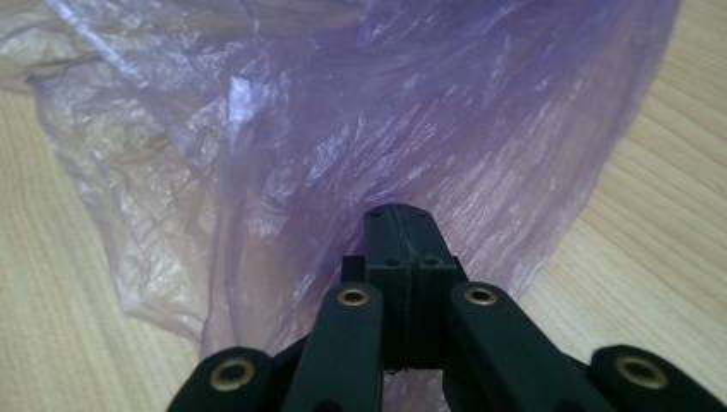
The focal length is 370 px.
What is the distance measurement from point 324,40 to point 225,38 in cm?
4.4

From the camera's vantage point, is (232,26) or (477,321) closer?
(477,321)

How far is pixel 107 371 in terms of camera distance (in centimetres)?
9.6

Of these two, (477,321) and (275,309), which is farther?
(275,309)

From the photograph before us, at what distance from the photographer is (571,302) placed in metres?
0.107

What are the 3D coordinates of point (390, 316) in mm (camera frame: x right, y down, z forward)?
(5, 22, 74)

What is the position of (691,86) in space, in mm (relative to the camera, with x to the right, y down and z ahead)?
(138, -50, 155)

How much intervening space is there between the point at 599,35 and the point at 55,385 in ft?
0.755

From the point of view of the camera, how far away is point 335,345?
2.22 inches

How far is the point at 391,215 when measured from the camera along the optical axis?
91 millimetres

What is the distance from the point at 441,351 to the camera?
0.075 meters

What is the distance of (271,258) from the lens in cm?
9.1

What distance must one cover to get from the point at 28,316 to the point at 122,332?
28mm

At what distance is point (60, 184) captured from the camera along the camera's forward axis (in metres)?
0.116

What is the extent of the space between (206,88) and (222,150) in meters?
0.040

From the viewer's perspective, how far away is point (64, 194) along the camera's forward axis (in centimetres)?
11.5

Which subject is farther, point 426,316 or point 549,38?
point 549,38

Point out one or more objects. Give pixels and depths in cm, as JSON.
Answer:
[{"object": "purple bag", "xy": [360, 129], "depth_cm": 11.6}]
